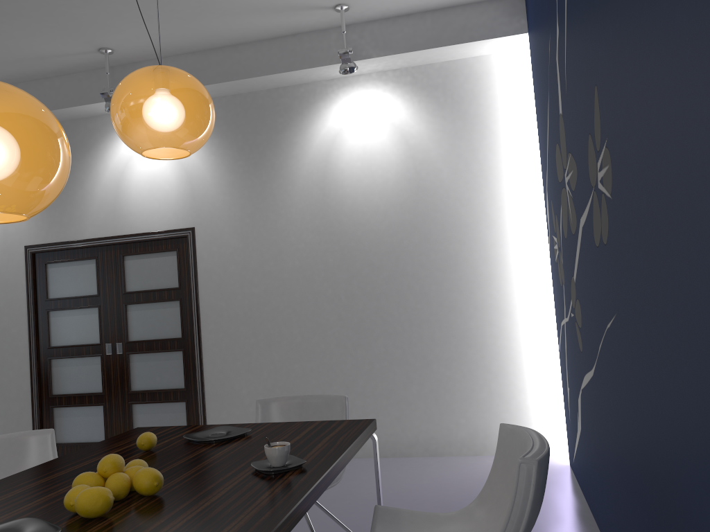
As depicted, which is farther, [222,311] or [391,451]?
[222,311]

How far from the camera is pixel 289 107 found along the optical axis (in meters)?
5.33

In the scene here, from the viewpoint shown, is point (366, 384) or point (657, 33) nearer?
point (657, 33)

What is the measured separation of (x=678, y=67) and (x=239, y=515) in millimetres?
1442

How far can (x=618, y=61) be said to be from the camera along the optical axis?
1880mm

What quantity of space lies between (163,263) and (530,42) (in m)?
3.59

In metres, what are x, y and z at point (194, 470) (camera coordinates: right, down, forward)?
(-0.52, 0.66, 1.97)

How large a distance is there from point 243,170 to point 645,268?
13.6 feet

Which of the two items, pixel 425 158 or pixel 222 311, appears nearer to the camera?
pixel 425 158

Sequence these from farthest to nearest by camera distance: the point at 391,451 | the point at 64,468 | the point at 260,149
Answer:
1. the point at 260,149
2. the point at 391,451
3. the point at 64,468

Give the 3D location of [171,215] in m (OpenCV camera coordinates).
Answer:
(-1.65, -0.46, 5.53)

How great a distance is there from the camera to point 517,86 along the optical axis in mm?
4916

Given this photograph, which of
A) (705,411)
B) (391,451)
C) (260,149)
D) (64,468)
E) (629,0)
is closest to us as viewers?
(705,411)

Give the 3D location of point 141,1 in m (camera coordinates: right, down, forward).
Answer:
(-1.50, -1.86, 4.31)

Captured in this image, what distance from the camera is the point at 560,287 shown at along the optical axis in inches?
157

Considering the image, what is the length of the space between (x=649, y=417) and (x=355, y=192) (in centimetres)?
357

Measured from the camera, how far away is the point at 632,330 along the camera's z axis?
2.01m

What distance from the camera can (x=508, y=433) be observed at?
7.12 feet

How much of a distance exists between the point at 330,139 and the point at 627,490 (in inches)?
145

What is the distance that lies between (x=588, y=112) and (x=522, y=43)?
265cm

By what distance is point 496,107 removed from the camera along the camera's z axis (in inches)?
195

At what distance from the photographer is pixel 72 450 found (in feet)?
18.6

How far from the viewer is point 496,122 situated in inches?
194
